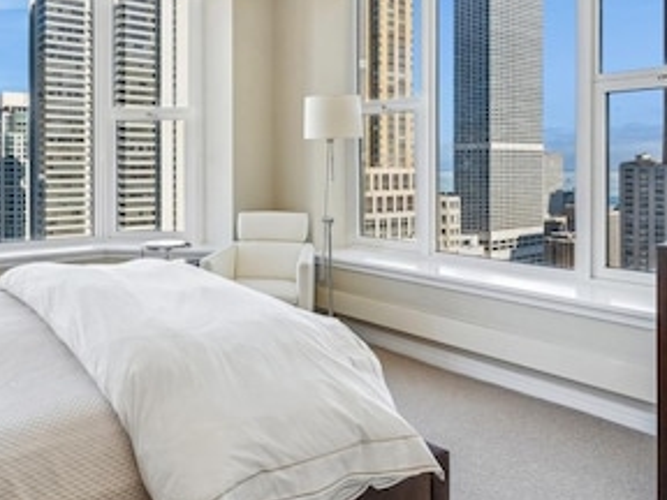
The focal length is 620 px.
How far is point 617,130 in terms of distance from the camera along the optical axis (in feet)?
10.9

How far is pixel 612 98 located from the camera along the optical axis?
332 cm

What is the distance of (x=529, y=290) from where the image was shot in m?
3.39

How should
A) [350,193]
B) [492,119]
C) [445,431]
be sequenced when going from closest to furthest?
[445,431] → [492,119] → [350,193]

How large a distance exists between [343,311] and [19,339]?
106 inches

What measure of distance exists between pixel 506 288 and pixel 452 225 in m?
0.76

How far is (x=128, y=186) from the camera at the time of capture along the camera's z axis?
4558 mm

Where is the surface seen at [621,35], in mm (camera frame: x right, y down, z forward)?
(1385, -1075, 3255)

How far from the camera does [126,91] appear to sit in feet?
14.5

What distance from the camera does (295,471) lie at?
145 centimetres

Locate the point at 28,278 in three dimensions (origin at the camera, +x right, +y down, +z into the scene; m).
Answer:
(-1.19, 0.12, 2.29)

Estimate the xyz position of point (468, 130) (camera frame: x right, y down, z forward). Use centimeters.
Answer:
(80, -75, 396)

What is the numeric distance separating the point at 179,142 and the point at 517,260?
2480 mm

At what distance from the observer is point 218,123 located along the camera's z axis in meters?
4.40

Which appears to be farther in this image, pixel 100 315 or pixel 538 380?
pixel 538 380

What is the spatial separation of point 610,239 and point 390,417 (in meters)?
2.17

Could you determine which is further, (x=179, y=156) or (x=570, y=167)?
(x=179, y=156)

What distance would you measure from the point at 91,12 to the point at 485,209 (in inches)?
122

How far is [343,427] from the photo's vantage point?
160cm

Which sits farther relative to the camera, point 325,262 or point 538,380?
point 325,262

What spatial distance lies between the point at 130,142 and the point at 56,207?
741 mm

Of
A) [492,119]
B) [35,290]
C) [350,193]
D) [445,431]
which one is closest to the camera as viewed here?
[35,290]

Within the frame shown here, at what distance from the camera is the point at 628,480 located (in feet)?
8.84
